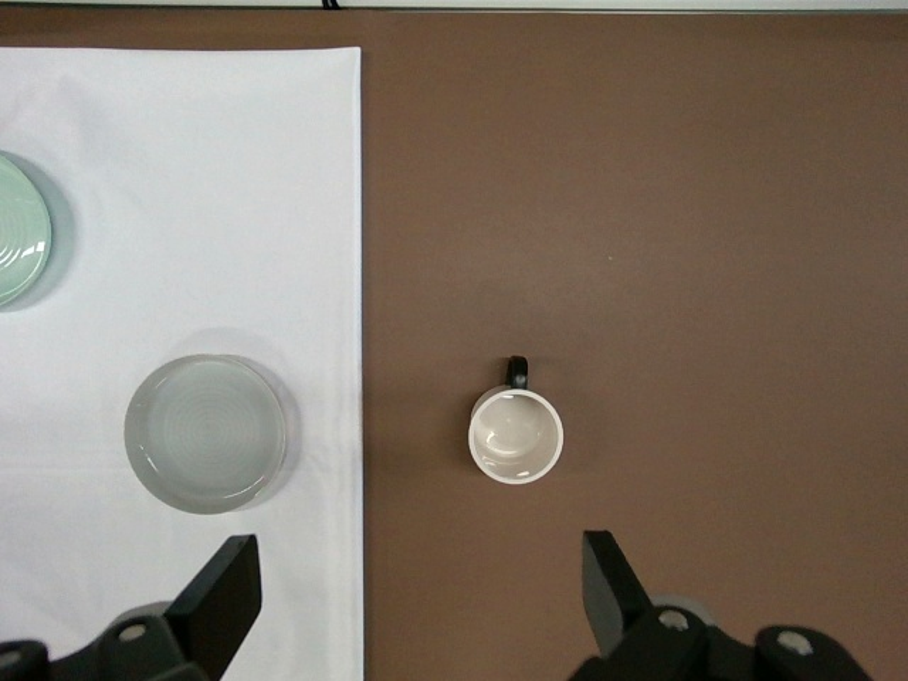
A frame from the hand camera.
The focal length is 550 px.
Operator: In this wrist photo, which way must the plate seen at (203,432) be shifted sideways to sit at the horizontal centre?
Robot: right
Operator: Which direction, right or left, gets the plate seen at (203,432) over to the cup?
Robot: right
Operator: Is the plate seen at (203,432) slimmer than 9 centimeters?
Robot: No.
